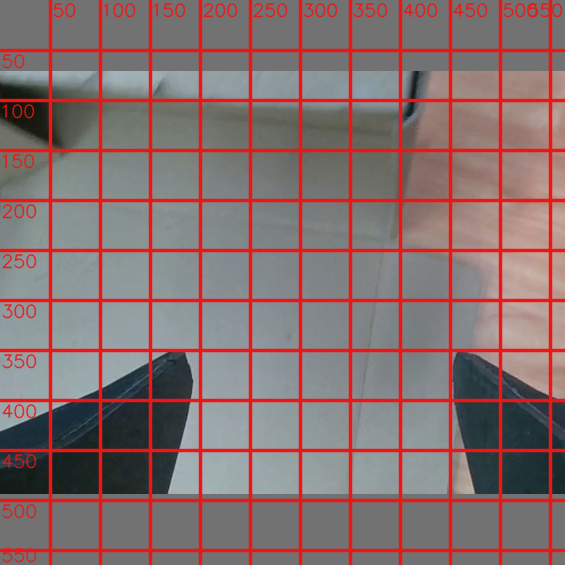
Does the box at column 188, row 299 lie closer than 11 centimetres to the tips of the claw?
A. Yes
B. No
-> B
